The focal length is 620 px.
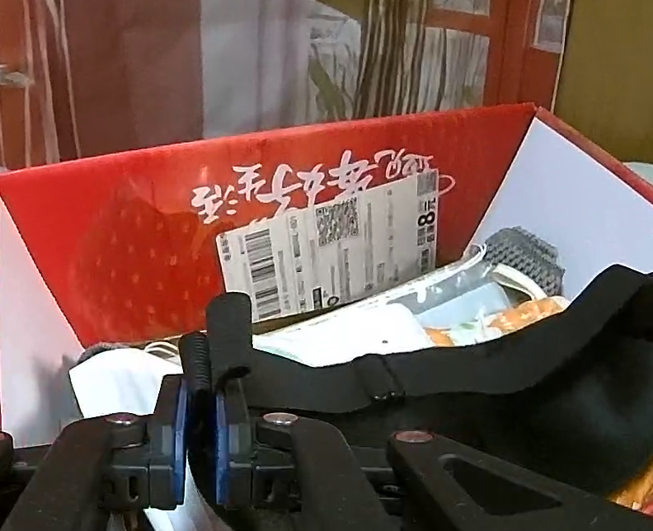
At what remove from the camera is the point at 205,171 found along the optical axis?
274mm

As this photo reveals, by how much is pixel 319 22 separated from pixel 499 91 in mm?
213

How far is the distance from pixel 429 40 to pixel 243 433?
493mm

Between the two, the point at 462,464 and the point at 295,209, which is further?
the point at 295,209

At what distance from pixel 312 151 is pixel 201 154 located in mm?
55

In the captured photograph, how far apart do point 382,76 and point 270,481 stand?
18.97 inches

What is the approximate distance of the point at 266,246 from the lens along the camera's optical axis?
1.020 ft

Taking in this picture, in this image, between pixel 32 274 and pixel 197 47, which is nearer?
pixel 32 274

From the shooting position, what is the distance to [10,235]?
22.8cm

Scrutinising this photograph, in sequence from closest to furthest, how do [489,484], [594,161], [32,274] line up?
[489,484] → [32,274] → [594,161]

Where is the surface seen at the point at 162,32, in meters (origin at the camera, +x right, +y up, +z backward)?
(-0.120, 0.177, -0.432)

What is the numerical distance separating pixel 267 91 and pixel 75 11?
0.17 m

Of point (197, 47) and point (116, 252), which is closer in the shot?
point (116, 252)

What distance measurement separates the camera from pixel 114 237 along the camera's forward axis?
270 millimetres

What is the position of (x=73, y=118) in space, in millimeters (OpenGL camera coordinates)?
(-194, 116, -443)

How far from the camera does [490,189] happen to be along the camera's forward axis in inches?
14.06

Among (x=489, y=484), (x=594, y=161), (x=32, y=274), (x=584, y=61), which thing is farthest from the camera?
(x=584, y=61)

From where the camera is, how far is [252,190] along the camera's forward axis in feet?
0.95

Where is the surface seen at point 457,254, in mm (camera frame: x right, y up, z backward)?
(81, 6, -374)

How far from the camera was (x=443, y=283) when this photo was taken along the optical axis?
1.006ft

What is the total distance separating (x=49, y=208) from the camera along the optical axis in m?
0.25

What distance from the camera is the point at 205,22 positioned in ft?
1.45

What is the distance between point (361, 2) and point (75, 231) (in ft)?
1.10
